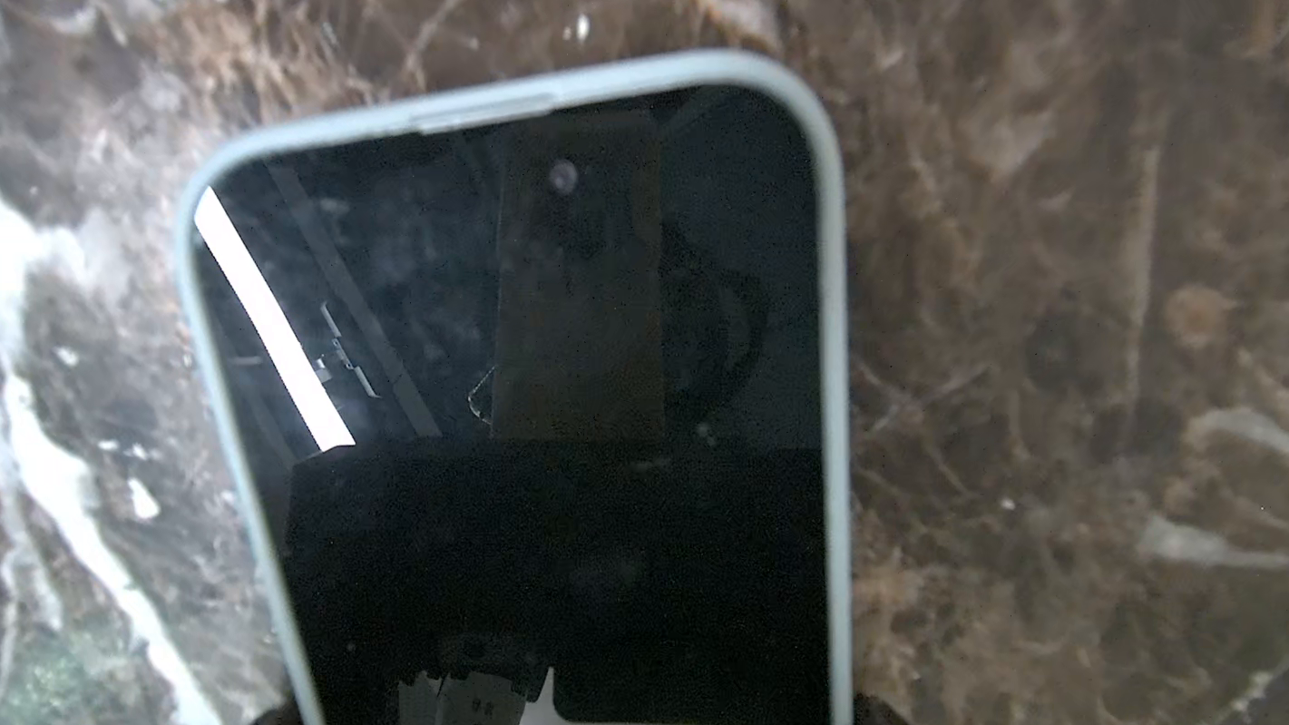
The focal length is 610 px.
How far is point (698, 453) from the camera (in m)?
0.085
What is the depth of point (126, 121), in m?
0.075
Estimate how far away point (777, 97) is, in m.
0.075
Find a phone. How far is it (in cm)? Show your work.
Pixel: (515, 288)
Edge pixels: (239, 500), (847, 490)
Apparent span = √((847 - 239)² + (500 - 490)²) = 608 px
Real span ≈ 8.7 cm
Distance from the camera = focal length × real span / apparent span = 610 × 8.7 / 608 = 8.7 cm
